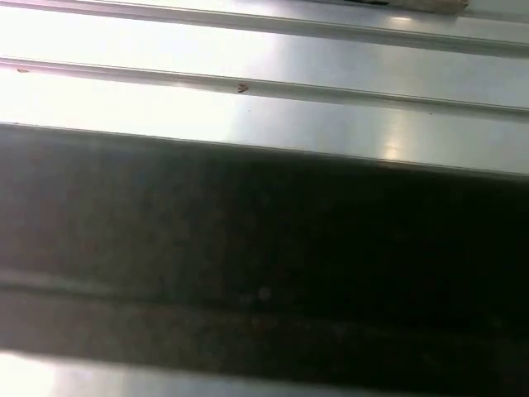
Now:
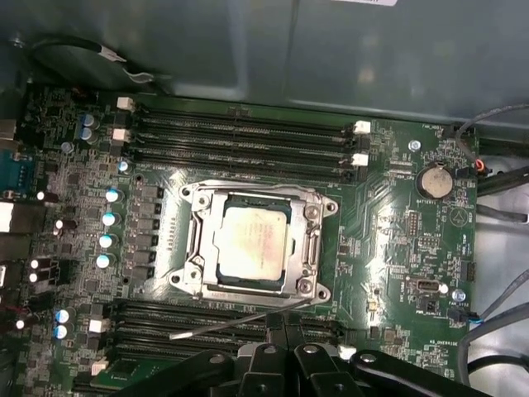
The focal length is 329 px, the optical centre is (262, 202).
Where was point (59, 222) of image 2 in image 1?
out of view
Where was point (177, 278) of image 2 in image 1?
out of view
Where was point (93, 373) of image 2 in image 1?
out of view
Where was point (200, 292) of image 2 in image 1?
out of view
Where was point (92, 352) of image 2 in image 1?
out of view
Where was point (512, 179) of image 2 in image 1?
out of view
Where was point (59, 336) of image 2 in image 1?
out of view
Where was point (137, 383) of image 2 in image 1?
on the gripper
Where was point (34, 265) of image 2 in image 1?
out of view
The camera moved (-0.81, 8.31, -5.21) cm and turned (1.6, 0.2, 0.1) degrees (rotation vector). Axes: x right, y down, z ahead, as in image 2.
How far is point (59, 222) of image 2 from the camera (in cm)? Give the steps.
Match in image 1: out of view, so can't triangulate
Depth by eye ~ 19.9 cm
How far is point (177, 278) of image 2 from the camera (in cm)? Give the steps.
Match in image 1: out of view, so can't triangulate
Depth by eye ~ 20.9 cm
